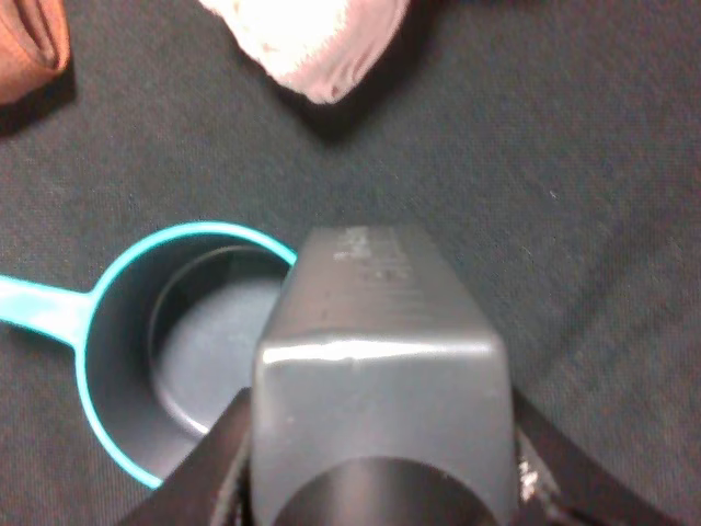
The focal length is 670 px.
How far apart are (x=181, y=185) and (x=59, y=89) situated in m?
0.080

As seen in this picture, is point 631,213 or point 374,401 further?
point 631,213

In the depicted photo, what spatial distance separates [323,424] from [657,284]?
0.272 m

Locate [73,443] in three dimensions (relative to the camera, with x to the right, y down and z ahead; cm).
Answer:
(-14.2, 9.1, 34.2)

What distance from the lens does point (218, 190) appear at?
336 millimetres

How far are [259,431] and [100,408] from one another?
0.210m

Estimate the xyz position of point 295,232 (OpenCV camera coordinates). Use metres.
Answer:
(-0.029, -0.016, 0.332)

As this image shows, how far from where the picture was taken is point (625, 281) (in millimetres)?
318

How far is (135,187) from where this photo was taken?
34.0 centimetres

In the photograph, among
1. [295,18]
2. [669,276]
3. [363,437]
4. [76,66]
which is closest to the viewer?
[363,437]

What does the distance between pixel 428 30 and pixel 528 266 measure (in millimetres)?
125

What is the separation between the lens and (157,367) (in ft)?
1.083

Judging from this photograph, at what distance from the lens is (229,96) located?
1.101ft

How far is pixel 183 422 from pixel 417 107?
0.191 meters

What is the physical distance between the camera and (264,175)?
334 millimetres

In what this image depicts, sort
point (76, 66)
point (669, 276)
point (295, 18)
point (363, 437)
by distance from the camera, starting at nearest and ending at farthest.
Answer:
point (363, 437) < point (295, 18) < point (669, 276) < point (76, 66)

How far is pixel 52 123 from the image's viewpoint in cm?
34.4

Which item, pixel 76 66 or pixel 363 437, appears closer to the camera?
pixel 363 437

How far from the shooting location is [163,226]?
1.110ft

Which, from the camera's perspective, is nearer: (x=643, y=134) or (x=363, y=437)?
(x=363, y=437)

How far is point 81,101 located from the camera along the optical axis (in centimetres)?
34.2

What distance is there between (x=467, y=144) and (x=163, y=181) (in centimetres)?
15.3

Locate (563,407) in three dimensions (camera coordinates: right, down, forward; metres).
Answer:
(0.100, 0.068, 0.321)
